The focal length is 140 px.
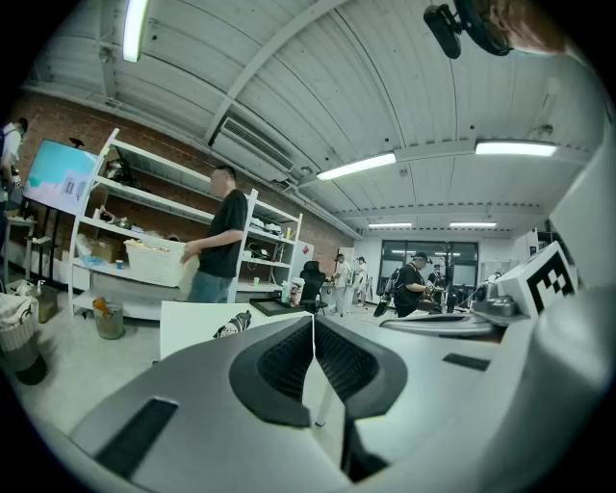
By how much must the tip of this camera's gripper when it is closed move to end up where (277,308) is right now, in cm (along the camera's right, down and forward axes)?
(-21.8, 35.0, 76.8)

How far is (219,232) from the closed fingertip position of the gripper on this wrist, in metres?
1.017

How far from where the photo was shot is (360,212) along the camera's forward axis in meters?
3.965

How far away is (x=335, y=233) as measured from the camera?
188.85 inches

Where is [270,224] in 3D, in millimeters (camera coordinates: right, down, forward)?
(-650, -344, 2336)

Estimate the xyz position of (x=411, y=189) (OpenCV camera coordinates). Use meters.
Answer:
(2.047, -1.149, 2.505)

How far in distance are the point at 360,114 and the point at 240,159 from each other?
1.895m

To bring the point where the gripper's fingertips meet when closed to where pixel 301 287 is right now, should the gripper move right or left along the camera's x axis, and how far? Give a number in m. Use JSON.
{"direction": "left", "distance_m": 0.066}

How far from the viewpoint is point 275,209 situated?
2243 millimetres

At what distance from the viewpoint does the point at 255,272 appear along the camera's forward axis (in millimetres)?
2658

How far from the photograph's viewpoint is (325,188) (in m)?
3.215

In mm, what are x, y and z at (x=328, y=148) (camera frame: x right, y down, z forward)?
(281, -1501, 2002)

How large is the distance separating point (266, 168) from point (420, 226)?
16.348 ft

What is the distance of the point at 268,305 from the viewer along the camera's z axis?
0.890m

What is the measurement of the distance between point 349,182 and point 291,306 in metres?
2.739

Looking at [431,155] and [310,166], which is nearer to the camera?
[431,155]

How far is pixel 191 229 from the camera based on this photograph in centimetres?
180.7

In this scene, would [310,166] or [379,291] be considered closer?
[310,166]

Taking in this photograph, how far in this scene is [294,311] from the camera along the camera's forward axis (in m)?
0.858

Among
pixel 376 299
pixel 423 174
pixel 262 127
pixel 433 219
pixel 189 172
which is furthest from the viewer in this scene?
pixel 376 299

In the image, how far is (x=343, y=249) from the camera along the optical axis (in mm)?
4822

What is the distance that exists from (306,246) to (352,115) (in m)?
2.253

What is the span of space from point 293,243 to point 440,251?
5.156 metres

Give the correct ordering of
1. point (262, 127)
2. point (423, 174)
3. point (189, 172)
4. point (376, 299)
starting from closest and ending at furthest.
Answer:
point (189, 172) → point (262, 127) → point (423, 174) → point (376, 299)

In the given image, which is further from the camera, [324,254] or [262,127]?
[324,254]

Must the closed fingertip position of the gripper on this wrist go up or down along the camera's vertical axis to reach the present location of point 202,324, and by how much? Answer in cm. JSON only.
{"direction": "down", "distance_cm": 26.2}

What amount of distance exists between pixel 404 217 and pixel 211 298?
4.847 m
